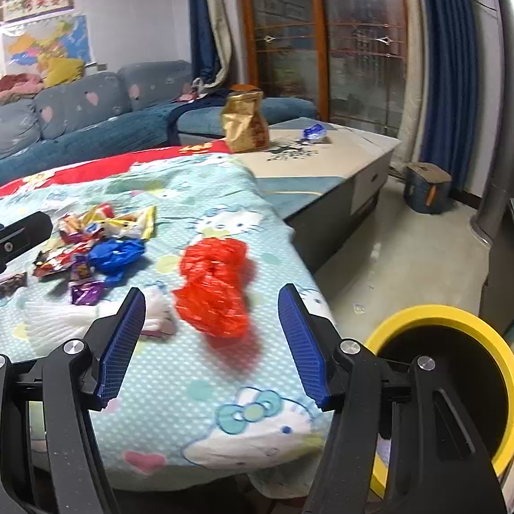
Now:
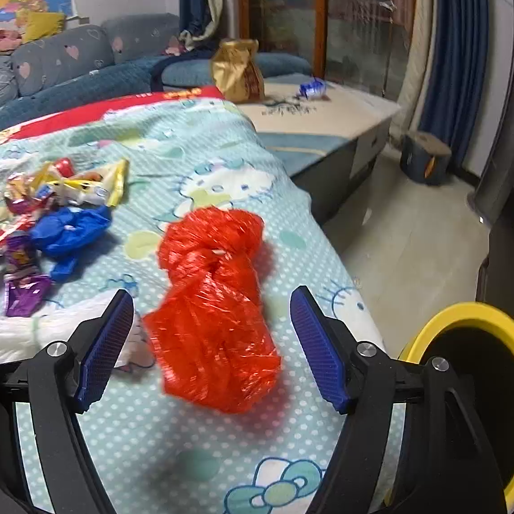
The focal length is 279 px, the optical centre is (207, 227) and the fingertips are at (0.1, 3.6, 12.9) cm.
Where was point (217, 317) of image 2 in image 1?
[213, 294]
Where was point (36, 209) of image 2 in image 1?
[90, 239]
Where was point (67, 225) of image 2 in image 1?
[115, 250]
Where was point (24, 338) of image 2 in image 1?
[89, 317]
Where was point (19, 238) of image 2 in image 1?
[79, 258]
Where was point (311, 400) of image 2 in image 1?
[274, 353]
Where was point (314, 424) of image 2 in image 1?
[276, 367]
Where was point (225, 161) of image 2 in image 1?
[227, 206]
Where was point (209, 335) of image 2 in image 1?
[208, 303]
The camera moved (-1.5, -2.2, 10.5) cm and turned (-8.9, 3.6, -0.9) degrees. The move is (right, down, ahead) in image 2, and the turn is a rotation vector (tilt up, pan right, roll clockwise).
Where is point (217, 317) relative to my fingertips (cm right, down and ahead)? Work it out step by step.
Match in image 1: (213, 294)
Lens distortion: small
Without the rotation = (213, 294) rotated by (8.9, -3.6, 0.9) degrees = (195, 249)
Shift in y = 249 - 317 = -68 px
Pixels from centre = 249 - 227 = 22 px
Depth = (focal length * move down - pixels from centre * move ahead) / shift = (279 * (-2.2) - 22 * 10.5) / (-68) = (-613.8 - 231) / (-68) = -844.8 / (-68) = 12.4 cm
Right of the camera: about 0.5 cm
Down from the camera: about 4.2 cm
From the fingertips = (right, down, depth) - fingertips = (0.5, 4.2, 12.4) - (0.1, 3.6, 12.9) = (0.4, 0.6, -0.5) cm
Between the fingers? yes
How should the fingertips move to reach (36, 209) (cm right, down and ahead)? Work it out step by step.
Match in image 1: (90, 239)
Lens distortion: too large to triangulate
Depth: about 22.2 cm
Right of the camera: about -15.9 cm
Down from the camera: about -1.6 cm
From the fingertips = (right, down, depth) - fingertips = (-15.9, -1.6, 22.2) - (0.1, 3.6, 12.9) = (-16.0, -5.2, 9.3) cm
Between the fingers? no
